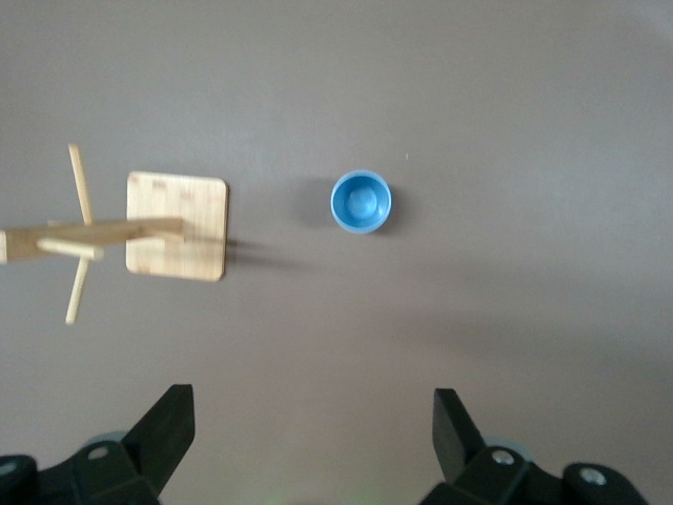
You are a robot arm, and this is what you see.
- how far apart the cup at (362, 202) and pixel (232, 408)
A rough figure will do.
- Roughly 41 cm
- what's the real distance pixel (537, 23) to pixel (199, 357)
A rough figure will do.
- Roughly 74 cm
- Would pixel (392, 221) be more than 40 cm from the camera in this shot? Answer yes or no.
- Yes
